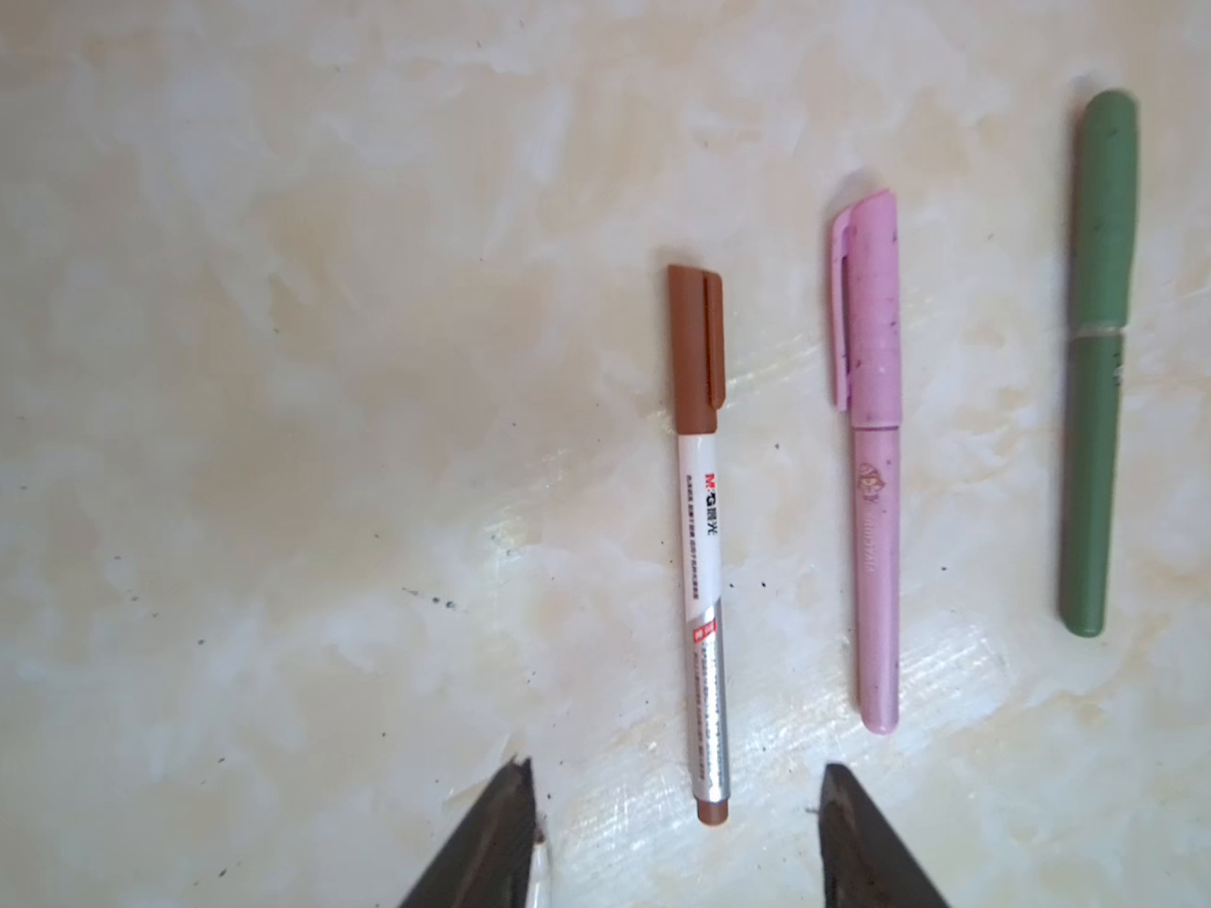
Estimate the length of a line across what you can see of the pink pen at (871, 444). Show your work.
Real size ~ 13.5 cm
Edge pixels: (861, 201), (883, 732)
Size in pixels = sqrt((883 - 861)**2 + (732 - 201)**2) = 531 px
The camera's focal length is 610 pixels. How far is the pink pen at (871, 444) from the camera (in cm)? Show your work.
Distance from the camera = focal length * real size / size in pixels = 610 * 13.5 / 531 = 15.5 cm
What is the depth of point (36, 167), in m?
0.151
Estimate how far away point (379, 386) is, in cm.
16.1
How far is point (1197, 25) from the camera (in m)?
0.175
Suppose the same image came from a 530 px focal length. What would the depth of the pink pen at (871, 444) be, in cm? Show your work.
Distance from the camera = focal length * real size / size in pixels = 530 * 13.5 / 531 = 13.5 cm
